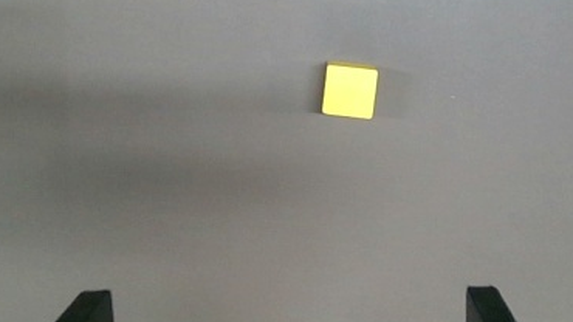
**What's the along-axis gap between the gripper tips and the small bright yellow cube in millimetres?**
About 436 millimetres.

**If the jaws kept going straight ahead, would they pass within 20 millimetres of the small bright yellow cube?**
No.

